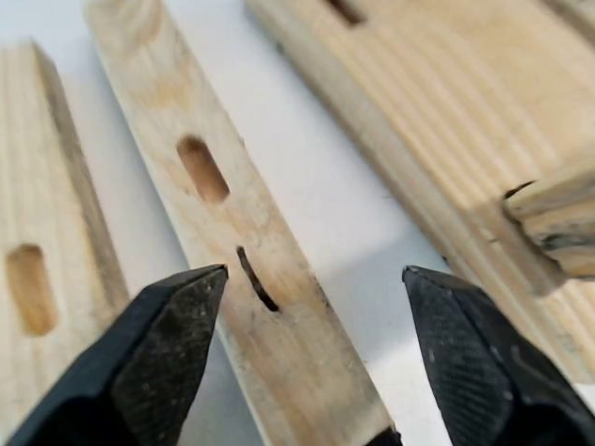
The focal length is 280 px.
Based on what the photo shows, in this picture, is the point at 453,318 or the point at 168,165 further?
the point at 168,165

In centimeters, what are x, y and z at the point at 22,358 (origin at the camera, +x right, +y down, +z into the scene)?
(-9.6, 4.7, 9.8)

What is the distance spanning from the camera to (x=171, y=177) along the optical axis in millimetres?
129

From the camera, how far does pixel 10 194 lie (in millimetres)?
125

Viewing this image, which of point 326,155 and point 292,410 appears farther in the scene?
point 326,155

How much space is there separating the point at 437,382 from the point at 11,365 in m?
0.14

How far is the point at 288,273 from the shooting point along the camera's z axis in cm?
11.1

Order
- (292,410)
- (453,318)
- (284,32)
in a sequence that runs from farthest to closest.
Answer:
1. (284,32)
2. (292,410)
3. (453,318)

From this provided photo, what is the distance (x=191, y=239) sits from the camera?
118 millimetres

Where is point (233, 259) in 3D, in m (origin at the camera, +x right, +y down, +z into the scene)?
(-0.025, 0.015, 0.114)

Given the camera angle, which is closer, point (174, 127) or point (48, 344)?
point (48, 344)

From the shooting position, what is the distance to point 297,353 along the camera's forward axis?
3.81 inches

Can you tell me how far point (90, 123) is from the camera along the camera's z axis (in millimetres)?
148

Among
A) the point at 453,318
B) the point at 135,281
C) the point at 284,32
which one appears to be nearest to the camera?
the point at 453,318

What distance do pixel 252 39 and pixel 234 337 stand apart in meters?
0.17

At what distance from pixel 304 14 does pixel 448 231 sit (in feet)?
0.44

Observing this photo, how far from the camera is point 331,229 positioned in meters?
0.14

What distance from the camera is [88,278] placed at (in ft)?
0.37

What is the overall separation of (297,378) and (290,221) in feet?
0.23

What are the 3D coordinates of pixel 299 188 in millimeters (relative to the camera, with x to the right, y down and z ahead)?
(1, -17, 142)

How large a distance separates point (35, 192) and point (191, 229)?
6.9 centimetres

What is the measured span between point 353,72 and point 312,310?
0.377 ft

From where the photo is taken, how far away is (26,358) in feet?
0.32
